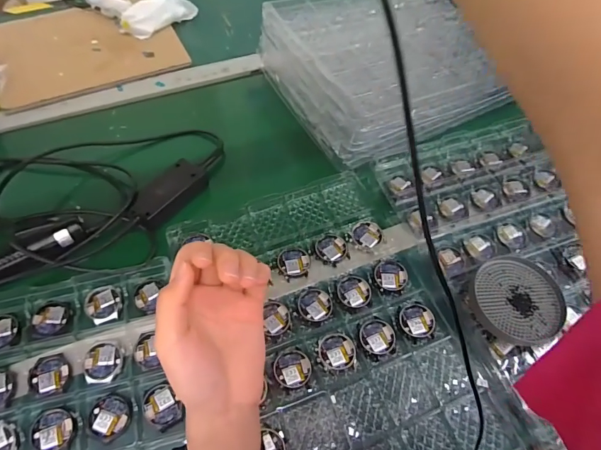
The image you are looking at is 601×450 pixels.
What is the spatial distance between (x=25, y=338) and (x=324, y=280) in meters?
0.379

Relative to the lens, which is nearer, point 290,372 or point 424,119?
point 290,372

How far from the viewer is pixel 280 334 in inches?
19.46

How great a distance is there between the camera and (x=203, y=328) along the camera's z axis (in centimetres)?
26.4

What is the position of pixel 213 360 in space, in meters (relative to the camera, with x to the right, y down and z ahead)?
(-0.057, 0.089, 0.251)

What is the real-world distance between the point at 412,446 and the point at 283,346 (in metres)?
0.187

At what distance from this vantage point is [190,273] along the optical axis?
0.816 feet

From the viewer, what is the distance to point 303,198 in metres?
0.618

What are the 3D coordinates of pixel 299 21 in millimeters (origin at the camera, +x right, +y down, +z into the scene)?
(-2, -340, 702)

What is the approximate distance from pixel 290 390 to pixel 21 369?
0.316m

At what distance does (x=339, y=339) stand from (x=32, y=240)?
1.381ft

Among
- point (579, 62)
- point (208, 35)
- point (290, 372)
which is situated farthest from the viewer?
point (208, 35)

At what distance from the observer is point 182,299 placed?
0.245 meters

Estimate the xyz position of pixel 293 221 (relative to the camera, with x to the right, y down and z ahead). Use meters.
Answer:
(-0.010, -0.003, 0.595)

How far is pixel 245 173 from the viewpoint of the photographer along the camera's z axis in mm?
1591

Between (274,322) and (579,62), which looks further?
(274,322)

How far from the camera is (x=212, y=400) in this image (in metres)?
0.242

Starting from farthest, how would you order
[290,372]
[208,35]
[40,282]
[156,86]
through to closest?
[208,35] → [156,86] → [40,282] → [290,372]

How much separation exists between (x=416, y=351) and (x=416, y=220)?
0.632ft

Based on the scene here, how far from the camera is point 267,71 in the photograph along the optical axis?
738mm

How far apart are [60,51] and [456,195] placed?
2.390 feet

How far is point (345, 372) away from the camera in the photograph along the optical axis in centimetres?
47.2

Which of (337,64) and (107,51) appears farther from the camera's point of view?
(107,51)
